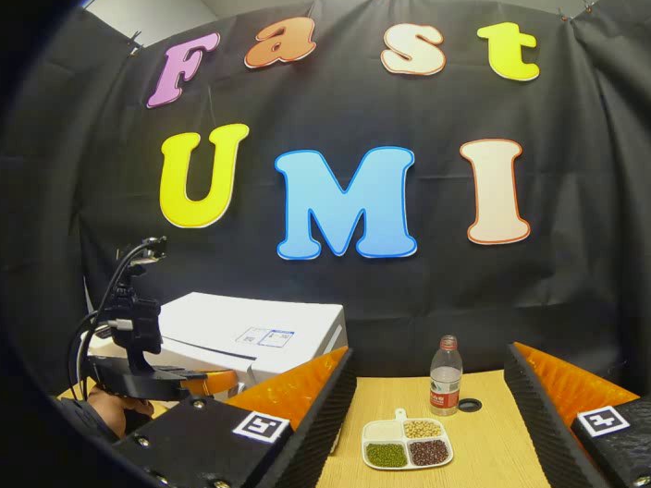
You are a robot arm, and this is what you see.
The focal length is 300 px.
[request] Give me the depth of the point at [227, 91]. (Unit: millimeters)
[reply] 724 mm.
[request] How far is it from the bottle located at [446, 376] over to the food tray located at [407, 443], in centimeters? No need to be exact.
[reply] 17 cm.
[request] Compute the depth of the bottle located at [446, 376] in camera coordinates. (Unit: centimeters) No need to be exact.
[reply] 45 cm.
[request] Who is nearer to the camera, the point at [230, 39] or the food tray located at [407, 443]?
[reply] The food tray located at [407, 443].
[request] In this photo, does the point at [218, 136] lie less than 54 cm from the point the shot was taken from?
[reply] No.
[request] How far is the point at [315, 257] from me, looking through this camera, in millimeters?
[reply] 693 mm.
